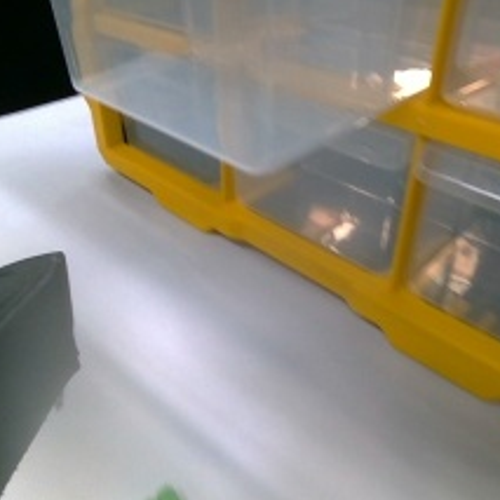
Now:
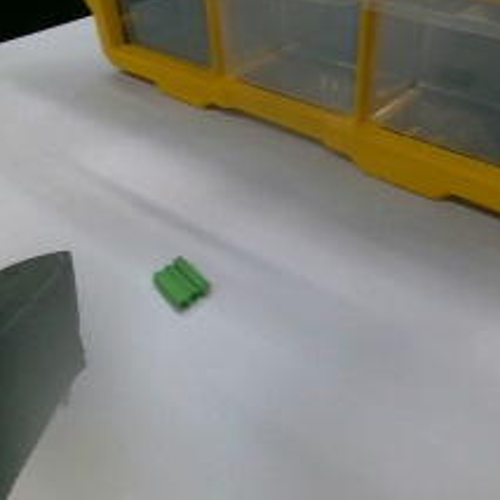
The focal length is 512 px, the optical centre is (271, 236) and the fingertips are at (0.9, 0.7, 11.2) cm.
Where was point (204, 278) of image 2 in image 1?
out of view
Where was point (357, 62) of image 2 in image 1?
[399, 227]
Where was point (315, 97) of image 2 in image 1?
[342, 247]
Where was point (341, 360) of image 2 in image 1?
out of view
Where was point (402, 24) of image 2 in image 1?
[455, 203]
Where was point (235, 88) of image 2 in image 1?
[246, 219]
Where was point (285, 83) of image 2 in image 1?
[305, 224]
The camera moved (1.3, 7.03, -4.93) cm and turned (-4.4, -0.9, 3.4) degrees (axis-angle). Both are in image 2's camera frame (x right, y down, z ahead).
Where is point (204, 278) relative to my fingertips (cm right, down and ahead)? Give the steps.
Same point in image 1: out of view, so can't triangulate
Depth by eye ≈ 23.5 cm
Right of the camera = (x − centre x) × depth ÷ focal length = (204 − 271) × 23.5 ÷ 512 = -3.1 cm
Down from the camera = (y − centre y) × depth ÷ focal length = (278 − 236) × 23.5 ÷ 512 = 1.9 cm
From the fingertips = (right, down, depth) − fingertips = (-3.1, 1.9, 23.5) − (0.9, 0.7, 11.2) = (-4.0, 1.2, 12.3) cm
Would closing now pinch that exact spot? no
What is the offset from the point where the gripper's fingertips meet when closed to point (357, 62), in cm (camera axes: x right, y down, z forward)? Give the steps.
Same point in image 1: (399, 227)
Lens distortion: small
With the camera's turn undone = (399, 227) rotated by (4.4, 0.9, -3.4) degrees = (406, 180)
Disparity in y = 180 − 62 = 118 px
Pixels from centre = 180 − 236 = -56 px
Depth = (focal length × move down − pixels from centre × move ahead) ÷ disparity = (512 × 7.03 − (-56) × (-4.93)) ÷ 118 = (3599.36 − 276.08) ÷ 118 = 3323.28 ÷ 118 = 28.2 cm
Right of the camera = (x − centre x) × depth ÷ focal length = (357 − 271) × 28.2 ÷ 512 = 4.7 cm
Down from the camera = (y − centre y) × depth ÷ focal length = (62 − 236) × 28.2 ÷ 512 = -9.6 cm
From the fingertips = (right, down, depth) − fingertips = (4.7, -9.6, 28.2) − (0.9, 0.7, 11.2) = (3.8, -10.3, 17.0) cm
Would closing now pinch that exact spot? no
